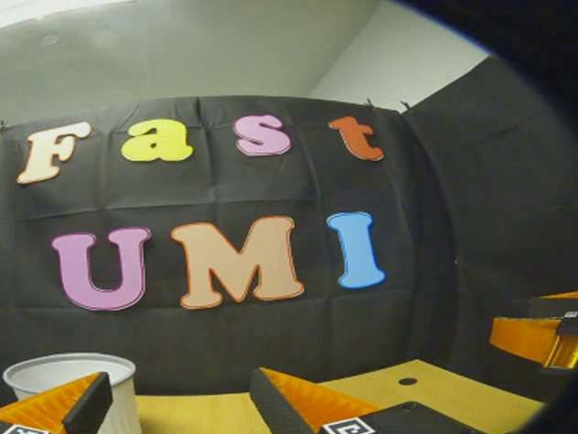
farther from lens, the surface at <299, 394> or the surface at <307, 374>: The surface at <307, 374>.
the surface at <333, 398> z distance from camera: 10 centimeters.
depth of the surface at <304, 428>: 8 centimeters.
the surface at <62, 418> vs the surface at <87, 388> nearer camera: The surface at <62, 418>.
